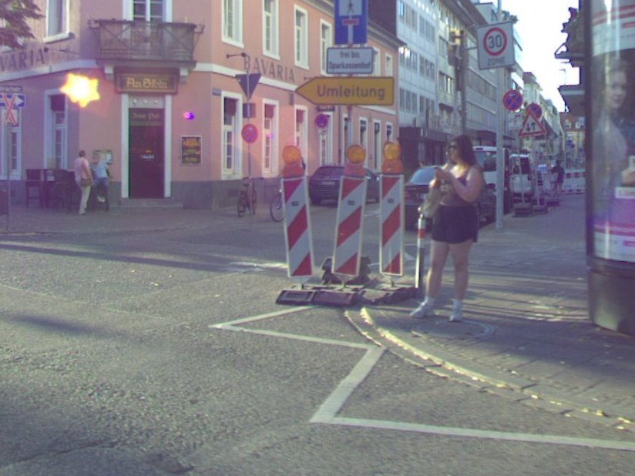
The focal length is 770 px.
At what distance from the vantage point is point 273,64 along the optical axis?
2787 centimetres

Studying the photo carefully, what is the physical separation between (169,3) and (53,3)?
3.94 m

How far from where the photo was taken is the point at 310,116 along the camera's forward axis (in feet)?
104

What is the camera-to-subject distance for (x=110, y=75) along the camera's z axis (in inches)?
880

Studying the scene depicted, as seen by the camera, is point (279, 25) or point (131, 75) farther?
point (279, 25)

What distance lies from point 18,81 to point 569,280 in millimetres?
21244

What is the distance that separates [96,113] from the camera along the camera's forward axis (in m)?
22.9

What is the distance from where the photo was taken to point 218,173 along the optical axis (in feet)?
79.6

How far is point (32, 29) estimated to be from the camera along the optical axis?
2457 cm

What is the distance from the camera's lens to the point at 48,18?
78.7 feet

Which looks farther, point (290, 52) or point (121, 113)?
point (290, 52)

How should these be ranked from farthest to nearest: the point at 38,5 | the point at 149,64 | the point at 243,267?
the point at 38,5 > the point at 149,64 > the point at 243,267

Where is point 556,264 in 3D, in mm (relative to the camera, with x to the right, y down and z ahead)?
(3348, 356, 10750)

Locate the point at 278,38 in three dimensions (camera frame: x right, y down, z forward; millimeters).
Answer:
(-1450, -7276, 28316)

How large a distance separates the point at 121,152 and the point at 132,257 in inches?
449

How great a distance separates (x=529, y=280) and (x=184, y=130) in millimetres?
16072

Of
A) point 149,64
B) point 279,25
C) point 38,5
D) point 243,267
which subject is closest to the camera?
point 243,267

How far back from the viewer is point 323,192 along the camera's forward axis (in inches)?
1038

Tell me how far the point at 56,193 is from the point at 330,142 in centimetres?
1457

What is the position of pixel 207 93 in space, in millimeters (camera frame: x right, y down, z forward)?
(-3380, -4347, 23506)

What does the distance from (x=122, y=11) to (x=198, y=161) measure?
494cm

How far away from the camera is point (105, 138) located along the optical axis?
23.0 m

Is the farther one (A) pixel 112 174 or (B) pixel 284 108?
(B) pixel 284 108
